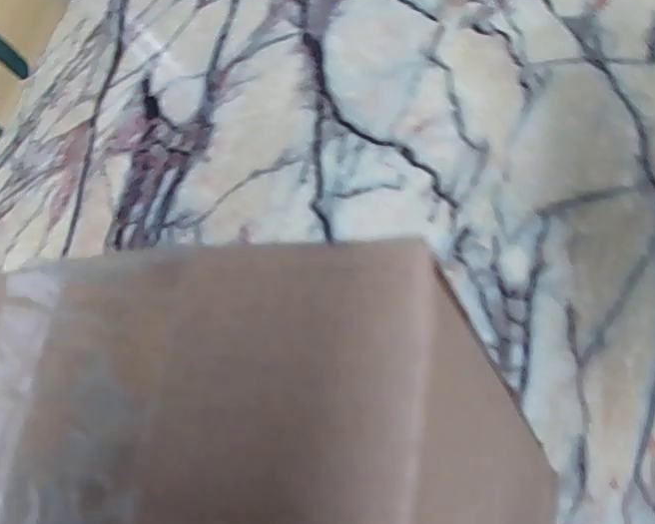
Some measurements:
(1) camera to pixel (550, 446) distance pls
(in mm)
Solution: Maybe 225 mm.
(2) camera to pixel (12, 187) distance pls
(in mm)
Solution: Maybe 456 mm.
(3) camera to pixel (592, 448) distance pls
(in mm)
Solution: Maybe 218 mm.
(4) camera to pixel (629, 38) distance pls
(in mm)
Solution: Maybe 293 mm.
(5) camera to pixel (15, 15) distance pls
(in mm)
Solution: Maybe 550 mm.
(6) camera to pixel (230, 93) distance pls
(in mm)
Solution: Maybe 392 mm.
